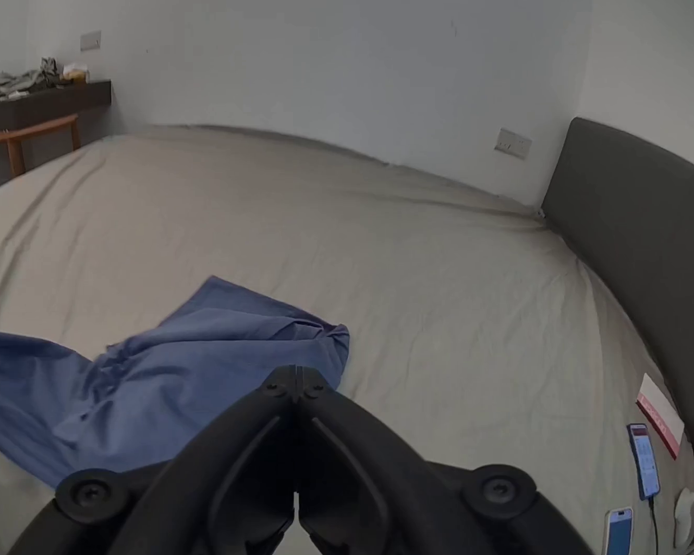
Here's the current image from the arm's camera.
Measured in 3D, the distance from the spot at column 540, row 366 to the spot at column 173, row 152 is 115.8 centimetres.
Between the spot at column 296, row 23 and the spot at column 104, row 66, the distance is 109.1 centimetres.
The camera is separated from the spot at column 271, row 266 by 48.9 centimetres.
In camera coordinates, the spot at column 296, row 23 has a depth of 88.6 centimetres.
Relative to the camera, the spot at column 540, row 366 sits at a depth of 44.6 centimetres.
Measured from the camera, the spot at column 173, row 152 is 82.8 centimetres away.
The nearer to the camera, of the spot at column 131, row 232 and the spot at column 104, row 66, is the spot at column 131, row 232.
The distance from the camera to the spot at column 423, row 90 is 104.2 centimetres.
